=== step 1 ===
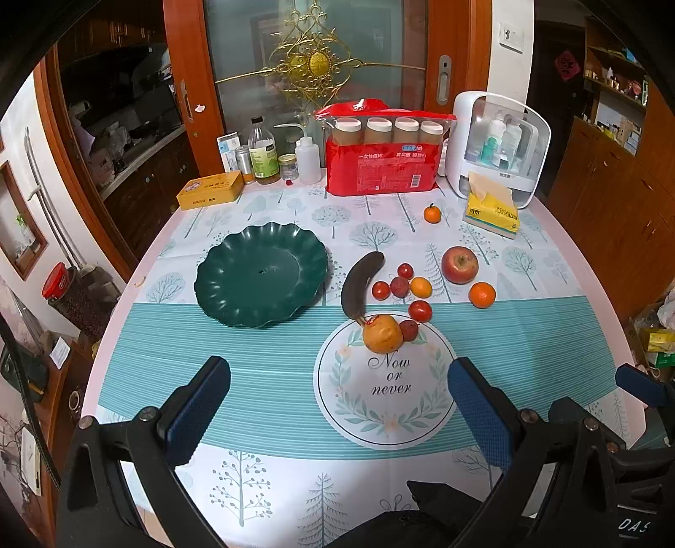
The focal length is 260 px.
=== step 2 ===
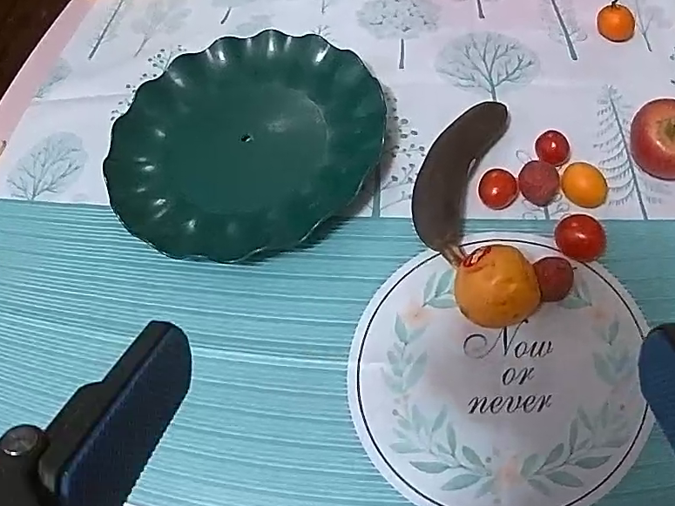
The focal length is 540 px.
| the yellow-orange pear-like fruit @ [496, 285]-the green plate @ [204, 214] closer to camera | The yellow-orange pear-like fruit. |
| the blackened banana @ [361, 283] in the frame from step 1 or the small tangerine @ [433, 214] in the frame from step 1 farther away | The small tangerine. |
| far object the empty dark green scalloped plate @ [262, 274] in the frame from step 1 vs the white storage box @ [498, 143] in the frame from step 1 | The white storage box. |
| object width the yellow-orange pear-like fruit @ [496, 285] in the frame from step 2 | 2.1 in. |
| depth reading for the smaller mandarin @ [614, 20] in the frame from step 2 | 19.6 in. |
